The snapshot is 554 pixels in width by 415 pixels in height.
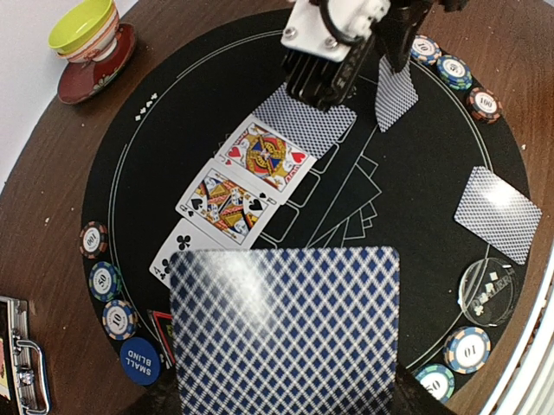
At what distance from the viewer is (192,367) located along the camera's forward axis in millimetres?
67

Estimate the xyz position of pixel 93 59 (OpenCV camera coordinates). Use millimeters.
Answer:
(-290, -237, 332)

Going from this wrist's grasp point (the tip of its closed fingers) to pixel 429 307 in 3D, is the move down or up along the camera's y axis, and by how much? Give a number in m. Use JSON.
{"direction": "down", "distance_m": 0.023}

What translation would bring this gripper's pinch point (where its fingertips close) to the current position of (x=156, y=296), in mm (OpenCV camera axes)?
(-121, 22, 155)

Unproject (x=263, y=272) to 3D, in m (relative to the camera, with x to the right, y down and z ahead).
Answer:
(-0.005, 0.014, 0.071)

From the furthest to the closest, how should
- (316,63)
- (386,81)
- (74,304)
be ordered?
(74,304), (386,81), (316,63)

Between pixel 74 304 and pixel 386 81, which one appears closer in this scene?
pixel 386 81

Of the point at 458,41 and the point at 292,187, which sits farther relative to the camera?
the point at 458,41

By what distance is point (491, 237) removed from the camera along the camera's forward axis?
21.5 centimetres

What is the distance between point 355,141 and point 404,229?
9.1 cm

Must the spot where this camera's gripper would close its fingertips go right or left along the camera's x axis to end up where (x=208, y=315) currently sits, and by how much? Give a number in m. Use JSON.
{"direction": "left", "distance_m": 0.020}

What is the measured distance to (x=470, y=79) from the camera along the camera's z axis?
248 millimetres

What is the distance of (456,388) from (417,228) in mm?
147

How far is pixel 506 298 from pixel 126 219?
37.4cm

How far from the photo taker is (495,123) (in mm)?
240

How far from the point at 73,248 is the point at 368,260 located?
34.1 centimetres

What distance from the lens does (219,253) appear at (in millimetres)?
72

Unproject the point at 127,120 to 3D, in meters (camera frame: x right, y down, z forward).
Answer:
(-0.190, -0.115, 0.305)

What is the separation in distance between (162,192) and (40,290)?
22.6 centimetres

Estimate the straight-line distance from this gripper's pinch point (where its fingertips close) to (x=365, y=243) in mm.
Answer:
158

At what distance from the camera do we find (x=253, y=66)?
295mm

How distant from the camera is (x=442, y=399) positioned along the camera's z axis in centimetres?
18.2

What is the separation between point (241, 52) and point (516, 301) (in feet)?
1.278

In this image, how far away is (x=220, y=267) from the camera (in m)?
0.071

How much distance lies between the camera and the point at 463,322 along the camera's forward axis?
204 mm

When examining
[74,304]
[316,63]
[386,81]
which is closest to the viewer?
[316,63]

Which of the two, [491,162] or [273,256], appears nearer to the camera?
[273,256]
